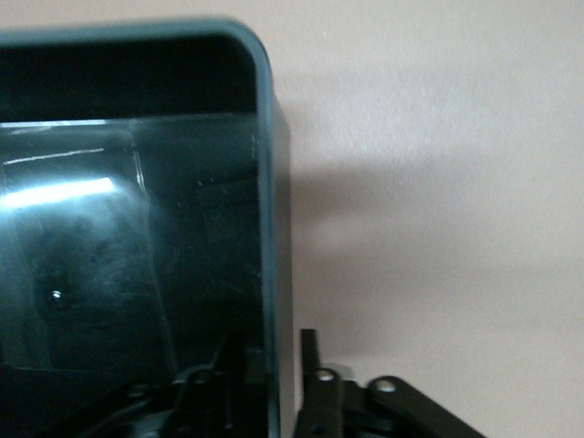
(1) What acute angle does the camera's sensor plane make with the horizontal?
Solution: 12°
